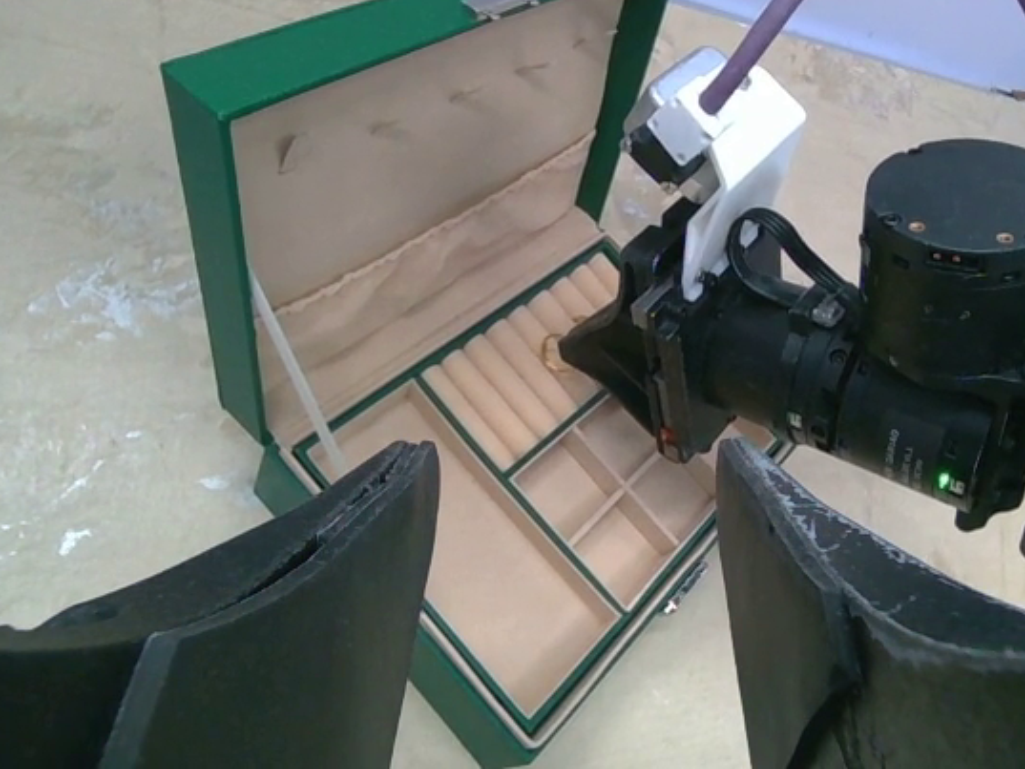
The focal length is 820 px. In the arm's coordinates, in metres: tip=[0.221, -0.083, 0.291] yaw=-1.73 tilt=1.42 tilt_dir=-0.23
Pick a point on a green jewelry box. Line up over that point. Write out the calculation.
Green jewelry box: at (399, 128)
Where the gripper would land: (335, 690)
Gap right in the image ≈ -0.033 m (measured parallel to the ground, though from here the point appears right of the landing spot)
Gap up in the image ≈ 0.173 m
Image right, in the arm's axes = (cos(yaw), sin(yaw)) = (cos(-1.73), sin(-1.73)) = (-0.159, -0.987)
Image up, in the arm's axes = (-sin(yaw), cos(yaw)) = (0.987, -0.159)
Move = gap right · image right + gap up · image up = -0.033 · (-0.159, -0.987) + 0.173 · (0.987, -0.159) = (0.176, 0.005) m
New position = tip + move = (0.221, -0.083) + (0.176, 0.005) = (0.397, -0.078) m
Distance to move = √(0.176² + 0.005²) = 0.176 m
Lined up already (within 0.02 m)? 0.176 ≥ 0.02, so no
